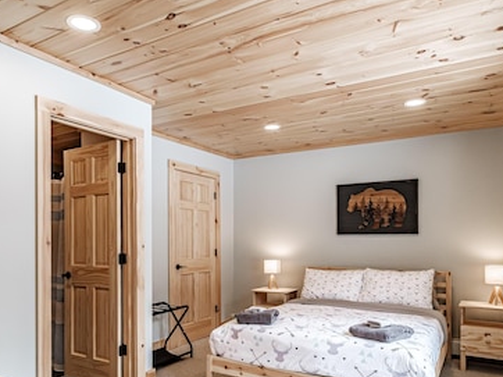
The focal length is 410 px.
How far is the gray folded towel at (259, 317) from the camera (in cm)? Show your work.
Endpoints: (235, 315), (278, 317)
Actual size ≈ 35.5 cm
Apparent size = √((278 − 235)² + (317 − 315)²) = 43 px
Distance from the camera = focal length × actual size / apparent size = 410 × 35.5 / 43 = 338.5 cm
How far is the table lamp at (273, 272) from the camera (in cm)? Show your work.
Endpoints: (272, 259), (272, 288)
Actual size ≈ 38.6 cm
Apparent size = 288 − 259 = 29 px
Distance from the camera = focal length × actual size / apparent size = 410 × 38.6 / 29 = 545.7 cm
